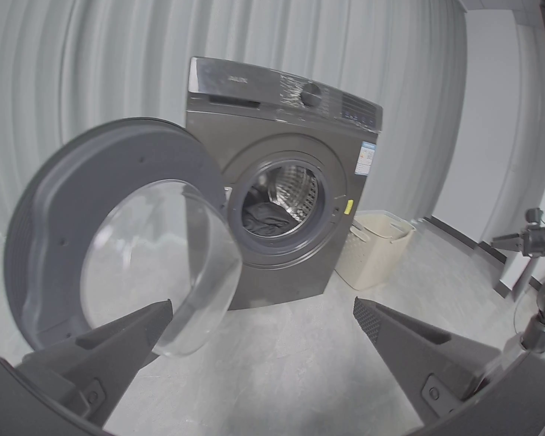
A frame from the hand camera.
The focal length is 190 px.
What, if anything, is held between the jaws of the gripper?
Nothing
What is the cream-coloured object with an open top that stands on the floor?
A laundry basket
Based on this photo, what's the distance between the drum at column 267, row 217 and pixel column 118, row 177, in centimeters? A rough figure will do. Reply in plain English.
My estimate is 57 cm.
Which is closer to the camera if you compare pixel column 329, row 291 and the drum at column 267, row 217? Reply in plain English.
That's the drum at column 267, row 217.
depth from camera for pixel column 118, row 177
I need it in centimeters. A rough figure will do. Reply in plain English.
It's 17 cm away.
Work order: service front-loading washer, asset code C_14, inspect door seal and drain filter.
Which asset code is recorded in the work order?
The recorded asset code is C_14.
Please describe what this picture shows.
A grey front-loading washing machine stands with its round door open and dark fabric in its drum, beside a cream basket in front of a pale curtain, with a robot's open gripper in the foreground.
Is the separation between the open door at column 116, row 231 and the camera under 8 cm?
No
